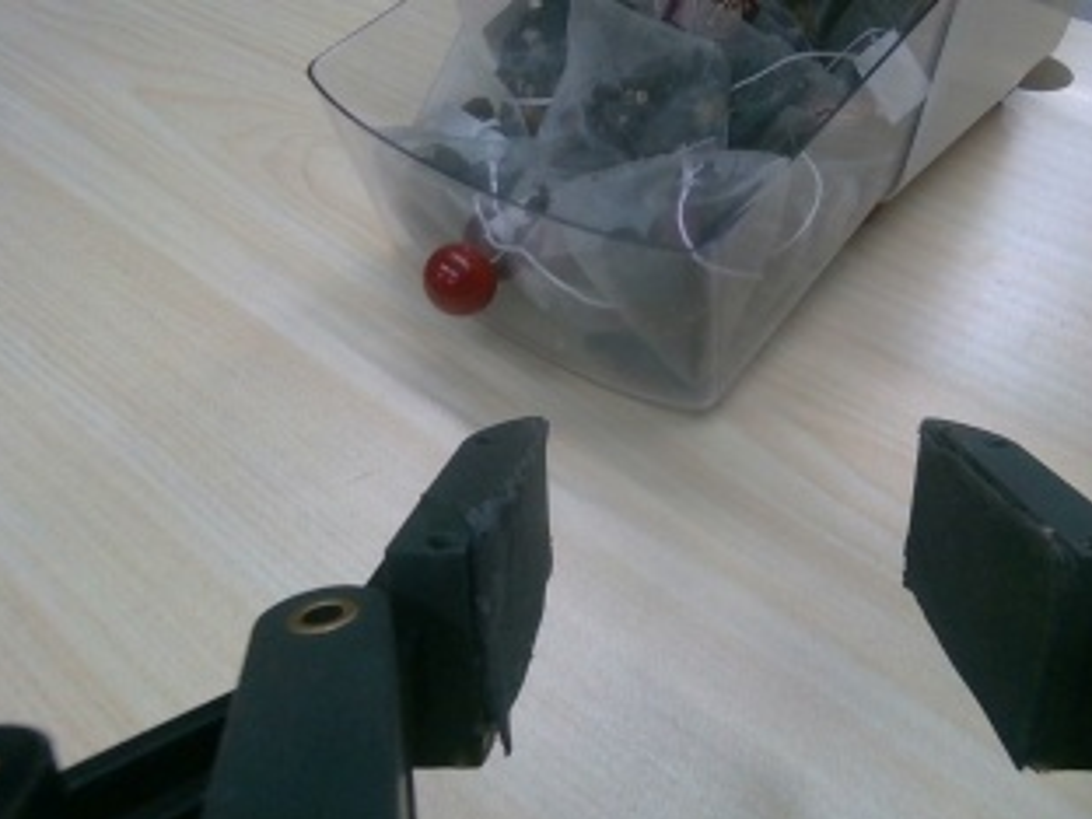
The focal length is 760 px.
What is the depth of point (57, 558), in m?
0.162
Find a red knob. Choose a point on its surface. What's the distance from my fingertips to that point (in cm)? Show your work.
Where the fingertips would meet: pixel (720, 464), depth: about 11.2 cm
Red knob: pixel (456, 267), depth: about 17.6 cm
Ahead = object depth - fingertip depth = 17.6 - 11.2 = 6.4 cm
Right of the fingertips: about -5.6 cm
Down from the fingertips: about -4.2 cm
Straight-line distance = sqrt(ahead^2 + right^2 + down^2) = sqrt(6.4^2 + (-5.6)^2 + (-4.2)^2) = 9.5 cm
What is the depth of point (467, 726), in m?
0.073
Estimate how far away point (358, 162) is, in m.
0.193
